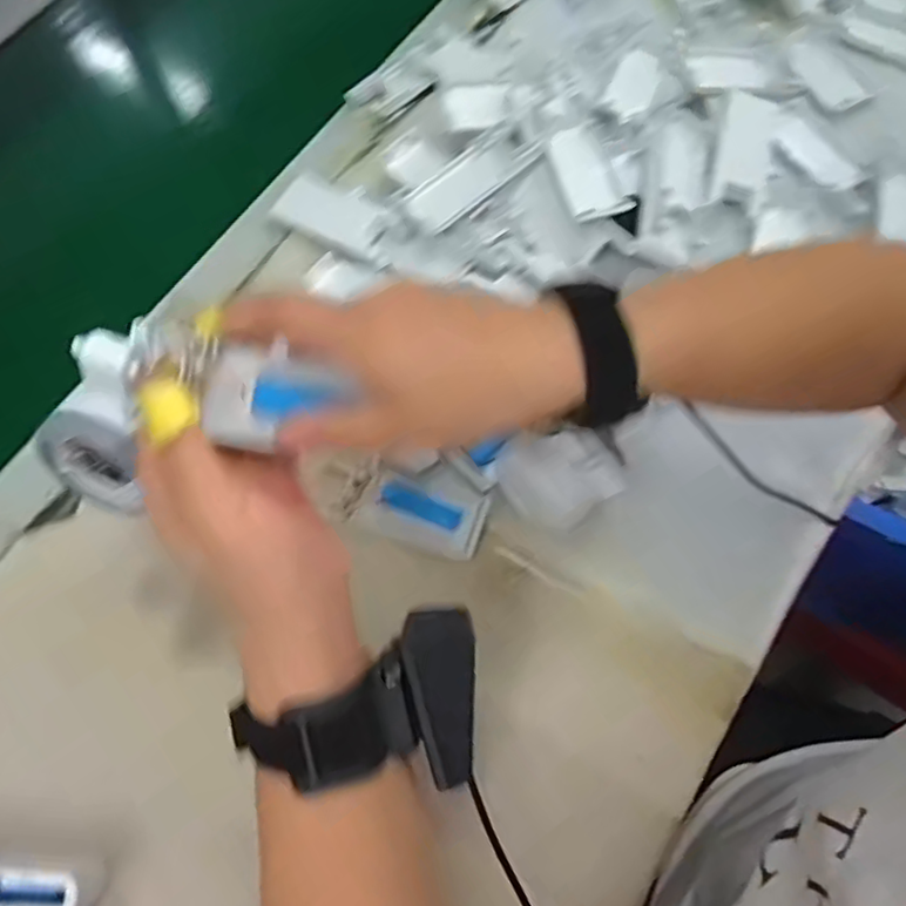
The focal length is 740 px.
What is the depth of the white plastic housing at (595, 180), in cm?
51.0
